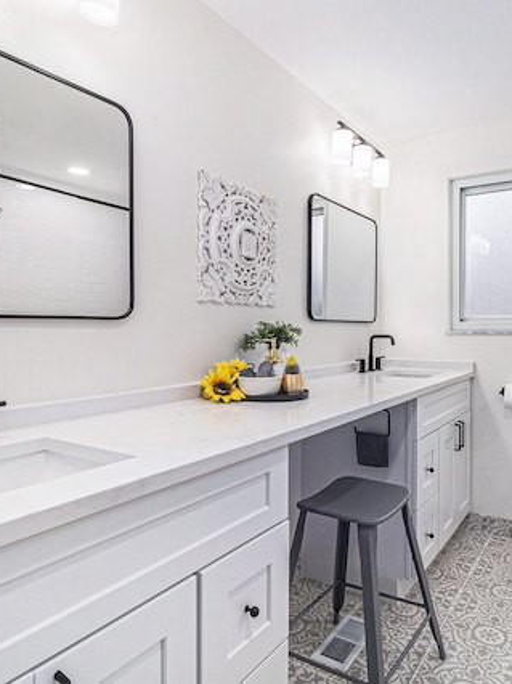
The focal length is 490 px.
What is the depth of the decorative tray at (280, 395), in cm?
170.2
